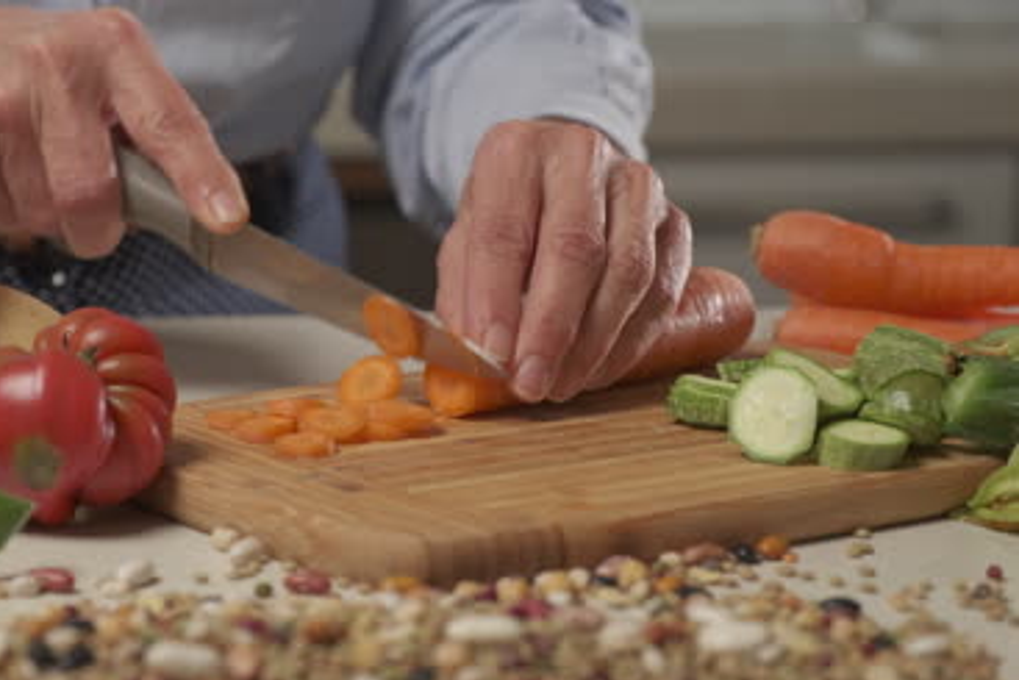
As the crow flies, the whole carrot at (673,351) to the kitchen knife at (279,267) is 0.7 feet.
